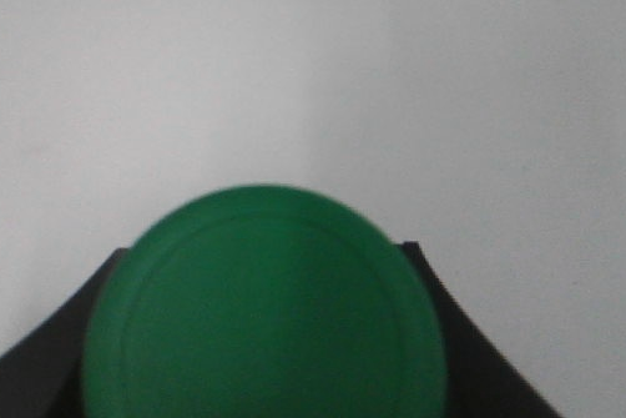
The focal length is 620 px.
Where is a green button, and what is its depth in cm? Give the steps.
Location: (268, 346)
Opposite edges: (90, 321), (437, 321)
Size in the image = 437 - 90 = 347 px
Real size ≈ 4.2 cm
Depth = focal length · real size / size in the image = 620 · 4.2 / 347 = 7.5 cm
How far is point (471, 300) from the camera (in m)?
0.157
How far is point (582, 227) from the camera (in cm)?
16.3
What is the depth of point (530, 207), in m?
0.161
